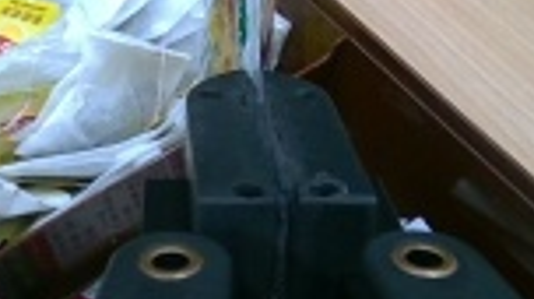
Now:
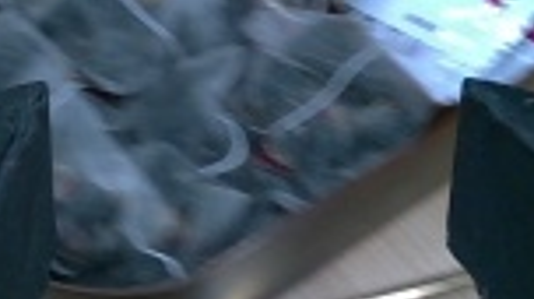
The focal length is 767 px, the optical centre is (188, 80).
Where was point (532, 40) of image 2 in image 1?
out of view
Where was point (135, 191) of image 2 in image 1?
out of view
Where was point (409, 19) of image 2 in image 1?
out of view
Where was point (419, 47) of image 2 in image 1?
out of view
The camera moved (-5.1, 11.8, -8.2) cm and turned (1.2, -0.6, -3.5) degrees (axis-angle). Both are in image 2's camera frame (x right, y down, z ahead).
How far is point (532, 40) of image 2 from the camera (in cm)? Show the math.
Same point in image 1: out of view, so can't triangulate
Estimated depth ≈ 23.4 cm
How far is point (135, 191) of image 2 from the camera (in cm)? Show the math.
Same point in image 1: out of view, so can't triangulate
Estimated depth ≈ 17.1 cm
